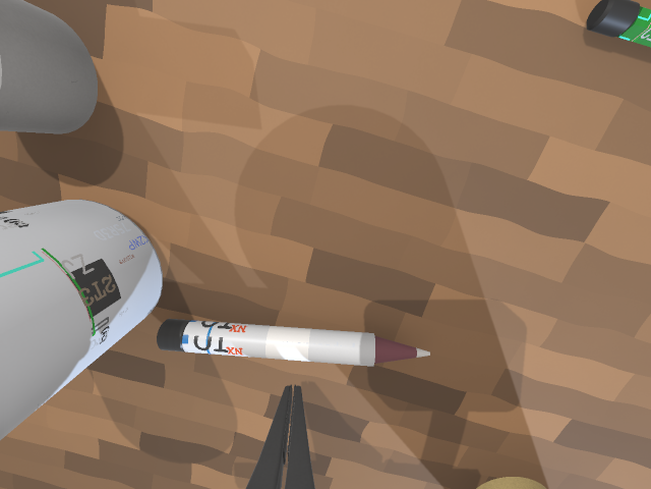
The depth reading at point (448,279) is 13.6 cm.
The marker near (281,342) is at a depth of 13.6 cm.
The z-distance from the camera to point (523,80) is 11.0 cm.
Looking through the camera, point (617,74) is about 10.7 cm away.
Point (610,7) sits 9.4 cm from the camera.
